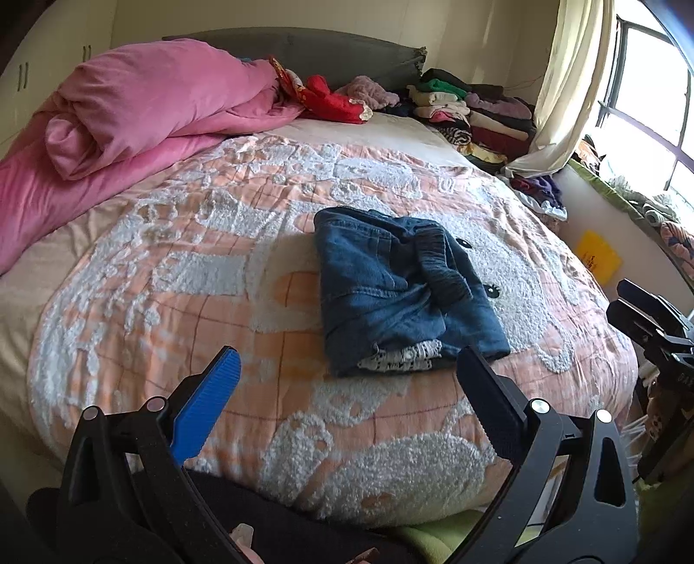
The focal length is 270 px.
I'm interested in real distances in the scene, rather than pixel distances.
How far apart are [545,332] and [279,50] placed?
2205mm

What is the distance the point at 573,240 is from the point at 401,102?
1.487m

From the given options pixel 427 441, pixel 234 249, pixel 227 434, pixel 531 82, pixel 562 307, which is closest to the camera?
pixel 227 434

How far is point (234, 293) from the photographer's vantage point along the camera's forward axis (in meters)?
0.246

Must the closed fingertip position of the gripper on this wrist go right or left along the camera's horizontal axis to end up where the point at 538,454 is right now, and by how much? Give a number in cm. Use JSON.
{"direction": "right", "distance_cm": 4.8}

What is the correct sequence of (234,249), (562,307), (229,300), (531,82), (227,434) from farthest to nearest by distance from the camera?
(531,82) → (562,307) → (234,249) → (229,300) → (227,434)

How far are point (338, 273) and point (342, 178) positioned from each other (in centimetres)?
33.2

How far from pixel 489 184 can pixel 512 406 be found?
830 mm

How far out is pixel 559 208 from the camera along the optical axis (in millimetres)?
1239

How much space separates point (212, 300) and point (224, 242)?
0.092 m

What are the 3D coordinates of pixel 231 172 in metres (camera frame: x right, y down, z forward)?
(-0.200, -0.182, 0.412)

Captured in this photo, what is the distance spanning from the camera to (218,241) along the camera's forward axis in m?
0.299

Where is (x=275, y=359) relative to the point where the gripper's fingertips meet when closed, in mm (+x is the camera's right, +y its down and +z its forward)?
(-59, 33, 79)

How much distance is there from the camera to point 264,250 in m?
0.299

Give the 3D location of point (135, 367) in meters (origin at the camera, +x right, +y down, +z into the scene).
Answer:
(-0.183, 0.078, 0.169)

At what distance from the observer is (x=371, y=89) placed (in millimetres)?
1410

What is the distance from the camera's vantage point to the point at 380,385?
8.39 inches

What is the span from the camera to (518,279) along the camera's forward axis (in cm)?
34.5

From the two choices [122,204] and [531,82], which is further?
[531,82]

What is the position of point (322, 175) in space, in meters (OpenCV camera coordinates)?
(-0.046, -0.192, 0.478)

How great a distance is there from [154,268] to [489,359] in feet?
1.235

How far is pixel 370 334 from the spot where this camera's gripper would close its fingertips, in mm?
58

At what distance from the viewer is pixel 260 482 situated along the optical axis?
156 millimetres

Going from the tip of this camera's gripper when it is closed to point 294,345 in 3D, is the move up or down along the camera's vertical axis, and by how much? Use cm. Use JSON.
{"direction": "down", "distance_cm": 2.3}

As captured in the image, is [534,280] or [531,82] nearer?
[534,280]

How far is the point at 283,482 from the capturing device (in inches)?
6.24

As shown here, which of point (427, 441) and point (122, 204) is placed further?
point (122, 204)
